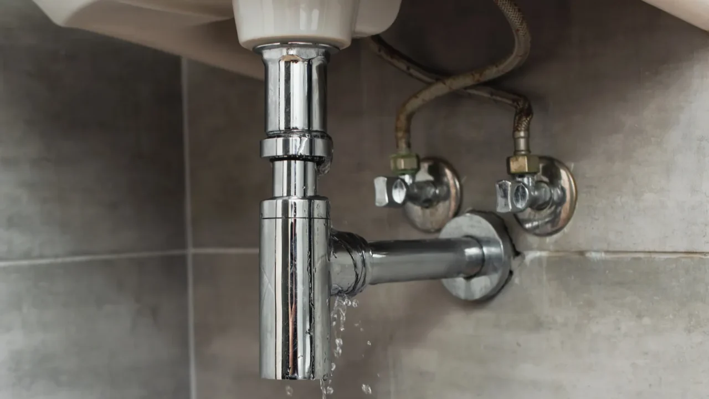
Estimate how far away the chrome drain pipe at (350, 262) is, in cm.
100.1
